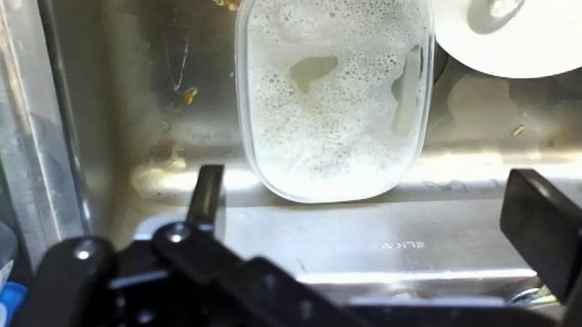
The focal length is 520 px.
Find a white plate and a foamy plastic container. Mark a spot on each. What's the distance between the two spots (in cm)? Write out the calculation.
White plate: at (567, 18), depth ~ 42.7 cm
Foamy plastic container: at (338, 111), depth ~ 42.1 cm
Gap across the image ~ 20.4 cm
Depth gap = 42.7 - 42.1 = 0.6 cm
Total distance = sqrt(gap across the image**2 + depth gap**2) = sqrt(20.4**2 + 0.6**2) = 20.4 cm
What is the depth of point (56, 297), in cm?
9.3
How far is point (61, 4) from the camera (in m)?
0.309
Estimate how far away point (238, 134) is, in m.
0.477
